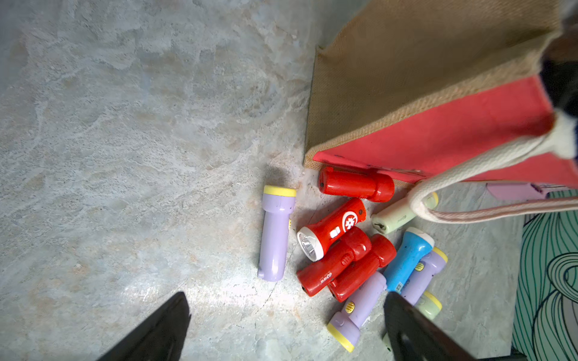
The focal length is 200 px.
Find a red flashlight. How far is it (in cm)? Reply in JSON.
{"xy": [352, 247], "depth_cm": 30.4}
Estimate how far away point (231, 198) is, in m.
0.282
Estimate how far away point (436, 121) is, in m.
0.163
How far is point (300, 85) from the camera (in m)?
0.317
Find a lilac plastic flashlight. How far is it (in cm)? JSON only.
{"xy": [278, 197], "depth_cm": 26.0}
